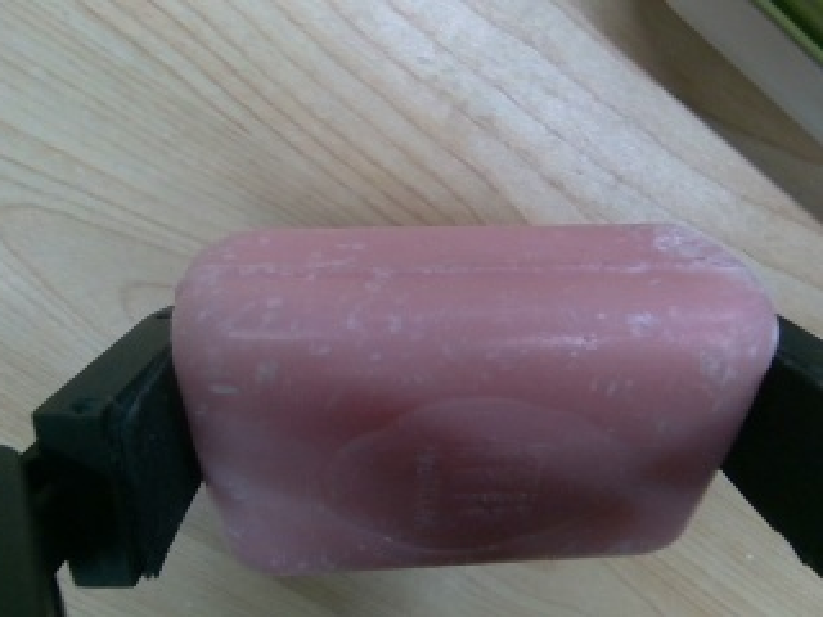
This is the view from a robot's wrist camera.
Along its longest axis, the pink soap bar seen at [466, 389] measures 6.8 cm.
